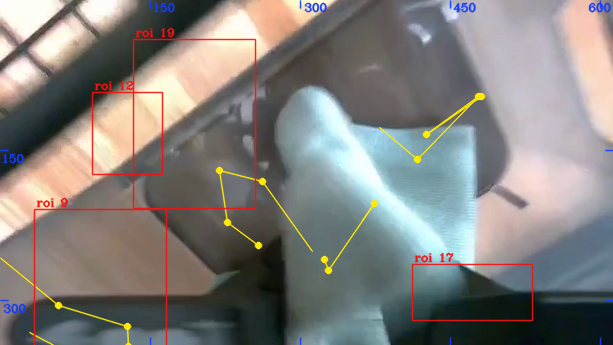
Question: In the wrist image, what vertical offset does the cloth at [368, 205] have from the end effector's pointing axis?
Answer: Up by 0.016 meters

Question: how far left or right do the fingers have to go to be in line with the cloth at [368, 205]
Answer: Right by 0.006 meters

